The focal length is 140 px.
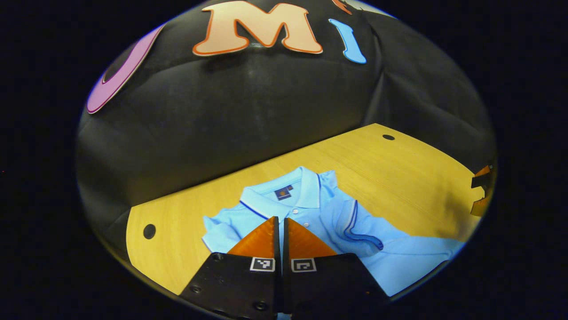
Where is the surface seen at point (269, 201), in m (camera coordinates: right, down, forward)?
(-0.026, 0.080, 0.255)

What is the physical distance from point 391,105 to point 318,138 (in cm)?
62.7

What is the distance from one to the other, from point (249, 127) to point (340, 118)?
0.312 m

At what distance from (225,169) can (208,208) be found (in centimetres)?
12.3

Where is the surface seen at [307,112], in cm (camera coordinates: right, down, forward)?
(6.5, -15.6, 35.8)

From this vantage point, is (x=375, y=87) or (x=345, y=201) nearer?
(x=345, y=201)

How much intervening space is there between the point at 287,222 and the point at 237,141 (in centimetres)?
24.3

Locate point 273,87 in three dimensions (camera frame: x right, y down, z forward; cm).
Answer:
(-2.2, -19.2, 27.6)

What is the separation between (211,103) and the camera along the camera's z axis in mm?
233

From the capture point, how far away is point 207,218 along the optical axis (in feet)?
0.710

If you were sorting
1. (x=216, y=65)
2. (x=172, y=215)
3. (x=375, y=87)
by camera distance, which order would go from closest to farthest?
1. (x=216, y=65)
2. (x=172, y=215)
3. (x=375, y=87)

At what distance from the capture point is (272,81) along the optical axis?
0.872ft

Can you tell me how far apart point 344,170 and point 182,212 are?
0.382 meters

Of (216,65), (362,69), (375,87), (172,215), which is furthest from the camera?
(375,87)

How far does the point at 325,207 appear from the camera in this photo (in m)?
0.223

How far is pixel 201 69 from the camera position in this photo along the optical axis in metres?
0.177

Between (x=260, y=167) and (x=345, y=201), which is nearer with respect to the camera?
(x=345, y=201)

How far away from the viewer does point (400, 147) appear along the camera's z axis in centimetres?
35.3

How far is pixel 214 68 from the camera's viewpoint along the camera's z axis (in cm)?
19.1

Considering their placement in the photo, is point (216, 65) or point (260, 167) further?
point (260, 167)

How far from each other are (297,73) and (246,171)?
1.011 ft

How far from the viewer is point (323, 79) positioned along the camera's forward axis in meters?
0.321

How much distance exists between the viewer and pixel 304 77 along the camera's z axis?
0.962 ft
